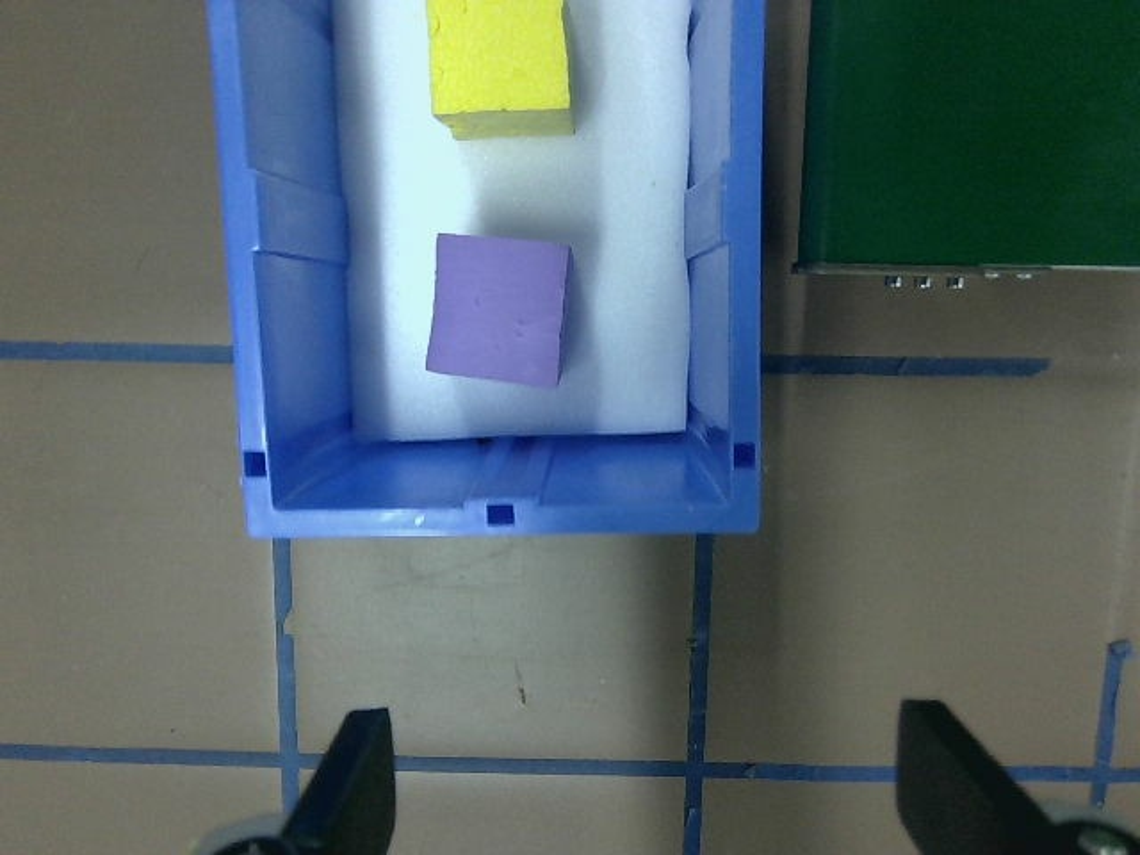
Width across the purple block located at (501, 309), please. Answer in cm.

5.8 cm

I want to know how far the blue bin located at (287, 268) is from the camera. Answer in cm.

33.8 cm

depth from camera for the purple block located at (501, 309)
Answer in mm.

355 mm

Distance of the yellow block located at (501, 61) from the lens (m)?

0.338 m

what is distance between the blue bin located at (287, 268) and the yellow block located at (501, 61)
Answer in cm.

12.2 cm

